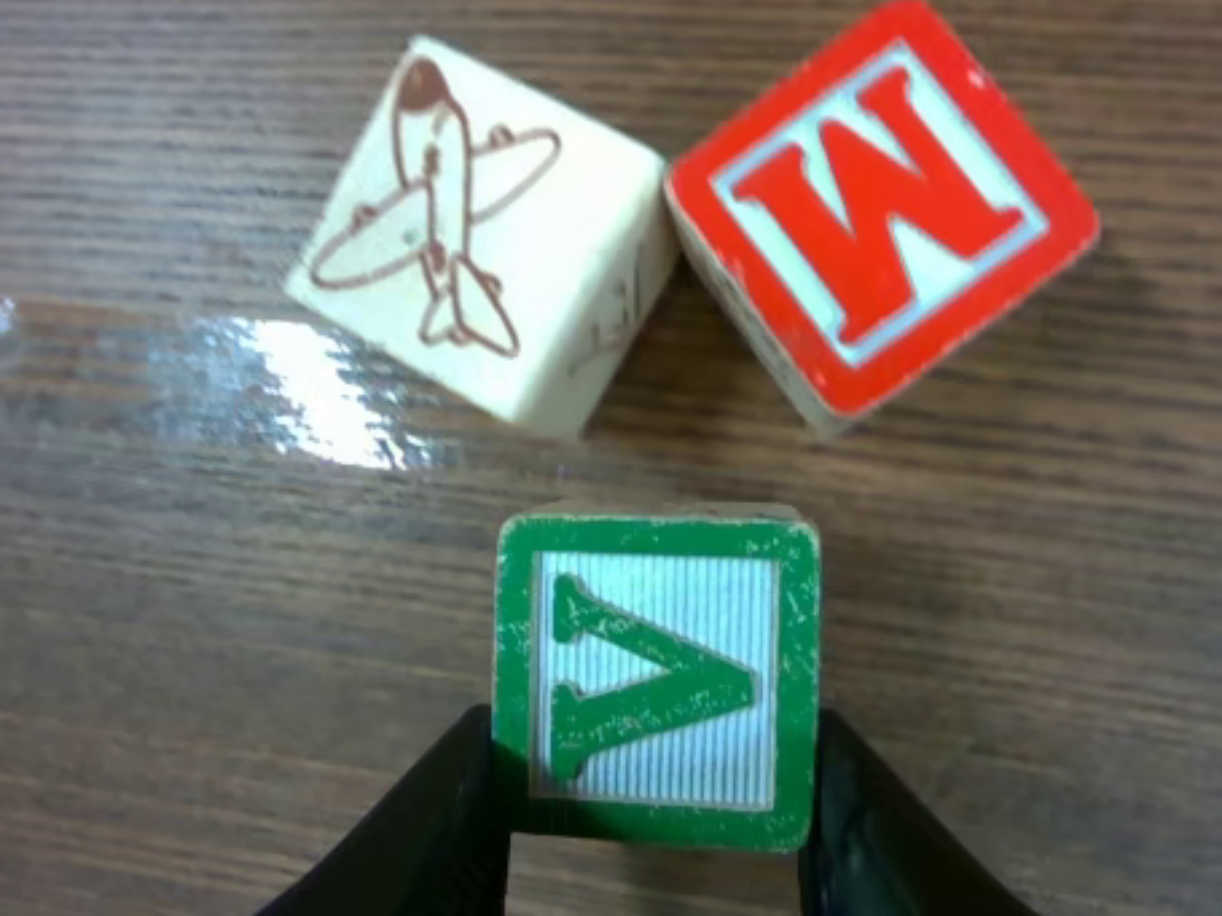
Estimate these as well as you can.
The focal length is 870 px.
Q: To start with the rightmost of the two items in the image, which should the arm pick up, the red-edged block at (x=882, y=208) or the airplane block at (x=492, y=248)?
A: the red-edged block
Q: Which of the airplane block at (x=492, y=248) or the red-edged block at (x=882, y=208) does not have the other one to its left, from the camera's view?
A: the airplane block
Q: In a top-to-bottom list of what's in the photo, would the green-edged block at (x=653, y=691) be placed after the airplane block at (x=492, y=248)?
A: yes
